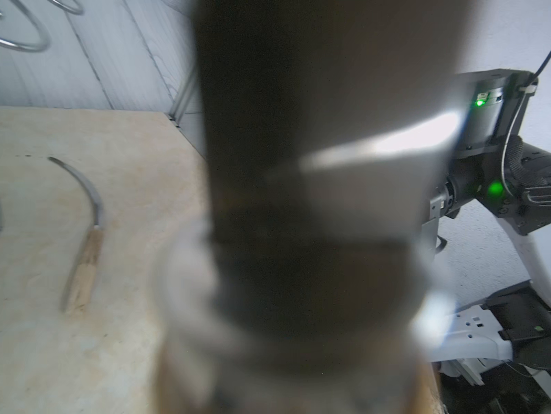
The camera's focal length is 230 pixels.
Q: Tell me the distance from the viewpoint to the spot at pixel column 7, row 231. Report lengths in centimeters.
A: It's about 28.8 cm away.
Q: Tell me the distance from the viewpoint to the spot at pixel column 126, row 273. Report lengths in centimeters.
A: It's about 35.7 cm away.
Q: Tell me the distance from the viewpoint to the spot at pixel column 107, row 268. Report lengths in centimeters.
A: It's about 34.3 cm away.
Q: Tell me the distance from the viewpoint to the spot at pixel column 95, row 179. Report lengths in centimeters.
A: It's about 42.1 cm away.
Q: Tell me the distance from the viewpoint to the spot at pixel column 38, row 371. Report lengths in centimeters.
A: It's about 23.3 cm away.
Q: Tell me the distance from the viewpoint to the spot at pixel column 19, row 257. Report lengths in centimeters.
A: It's about 28.0 cm away.
